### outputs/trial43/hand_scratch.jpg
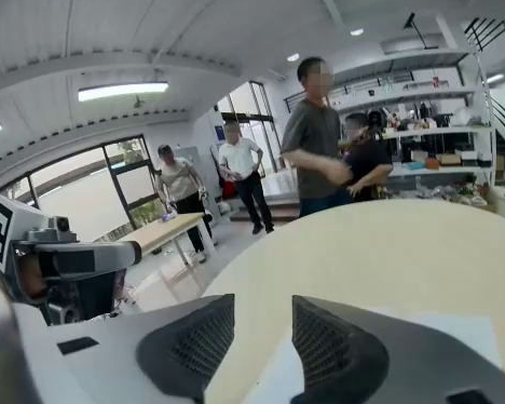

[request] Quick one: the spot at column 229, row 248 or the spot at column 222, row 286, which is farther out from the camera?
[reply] Of the spot at column 222, row 286 and the spot at column 229, row 248, the one farther from the camera is the spot at column 229, row 248.
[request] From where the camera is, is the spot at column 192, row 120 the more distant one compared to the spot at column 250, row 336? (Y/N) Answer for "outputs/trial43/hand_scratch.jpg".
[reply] Y.
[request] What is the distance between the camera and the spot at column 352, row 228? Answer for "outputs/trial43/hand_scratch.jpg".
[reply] The spot at column 352, row 228 has a depth from the camera of 0.49 meters.
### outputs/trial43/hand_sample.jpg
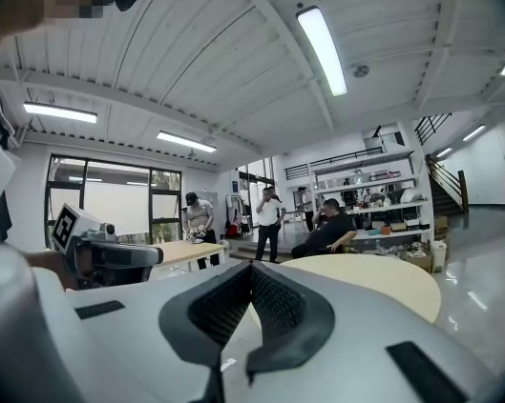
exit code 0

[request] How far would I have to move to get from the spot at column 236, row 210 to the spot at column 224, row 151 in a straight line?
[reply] The distance separating the spot at column 236, row 210 and the spot at column 224, row 151 is roughly 2.16 meters.
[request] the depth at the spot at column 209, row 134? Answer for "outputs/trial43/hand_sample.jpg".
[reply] The spot at column 209, row 134 is at a depth of 2.45 meters.
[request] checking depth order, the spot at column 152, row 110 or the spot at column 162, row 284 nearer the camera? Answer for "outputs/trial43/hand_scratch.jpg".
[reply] Of the spot at column 152, row 110 and the spot at column 162, row 284, the shallower in depth is the spot at column 162, row 284.
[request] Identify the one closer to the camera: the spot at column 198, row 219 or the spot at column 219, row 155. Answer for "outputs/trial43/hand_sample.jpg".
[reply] Depth-wise, of the spot at column 198, row 219 and the spot at column 219, row 155, the nearer is the spot at column 198, row 219.
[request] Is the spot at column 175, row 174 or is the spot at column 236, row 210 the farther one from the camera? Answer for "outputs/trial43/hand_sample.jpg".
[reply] Of the spot at column 175, row 174 and the spot at column 236, row 210, the one with the larger depth is the spot at column 236, row 210.
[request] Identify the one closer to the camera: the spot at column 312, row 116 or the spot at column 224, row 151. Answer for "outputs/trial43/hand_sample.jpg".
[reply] For the spot at column 312, row 116 versus the spot at column 224, row 151, closer to the camera is the spot at column 312, row 116.
